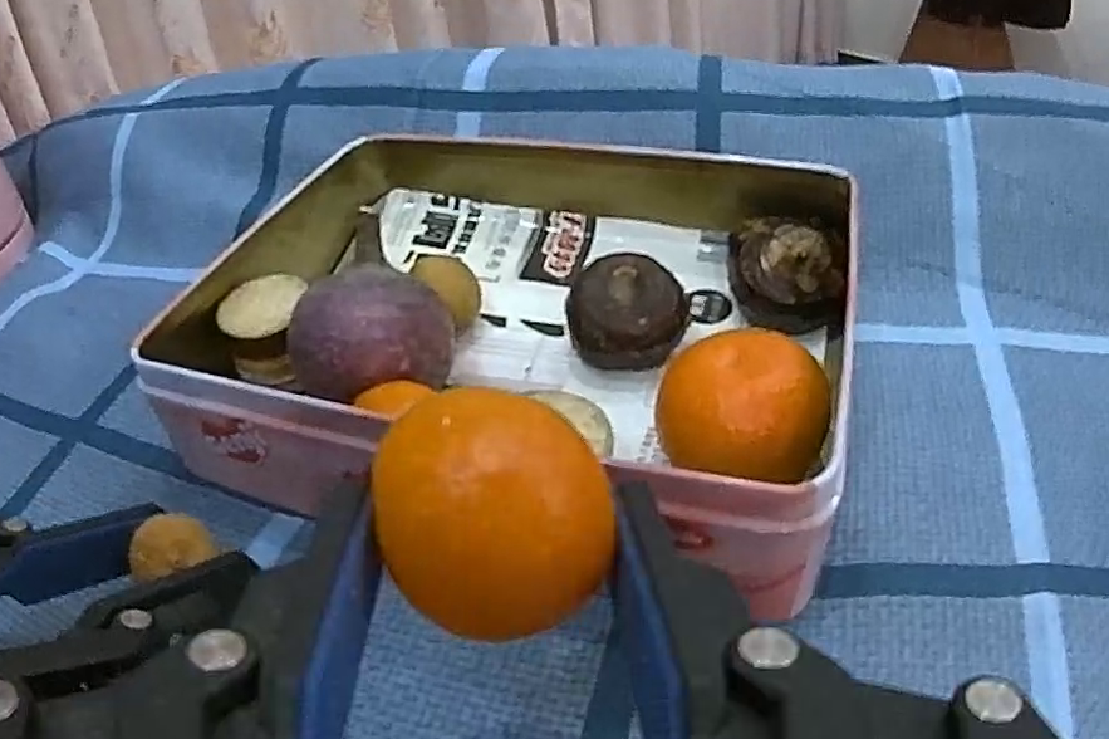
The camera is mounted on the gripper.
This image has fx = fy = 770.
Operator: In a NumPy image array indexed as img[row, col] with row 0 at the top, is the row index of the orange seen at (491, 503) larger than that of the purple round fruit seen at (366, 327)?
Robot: yes
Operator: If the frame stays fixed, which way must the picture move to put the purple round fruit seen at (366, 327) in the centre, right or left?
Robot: right
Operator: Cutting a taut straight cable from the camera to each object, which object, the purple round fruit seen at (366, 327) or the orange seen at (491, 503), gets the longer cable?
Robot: the purple round fruit
